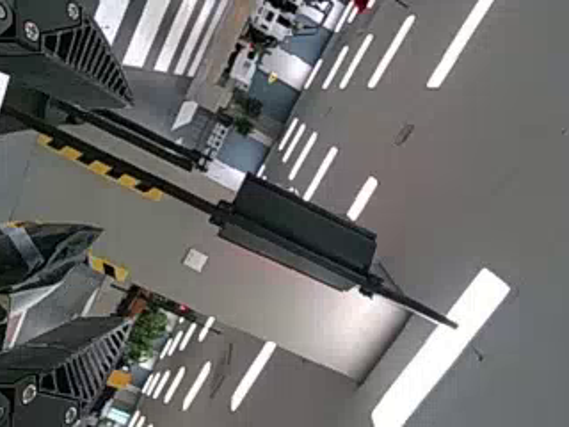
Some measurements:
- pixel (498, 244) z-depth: 230 cm
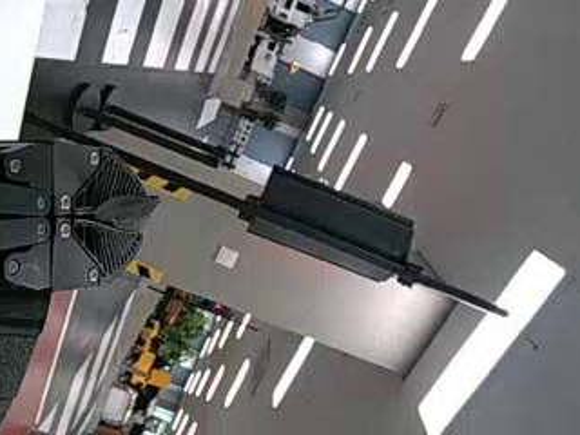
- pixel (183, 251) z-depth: 244 cm
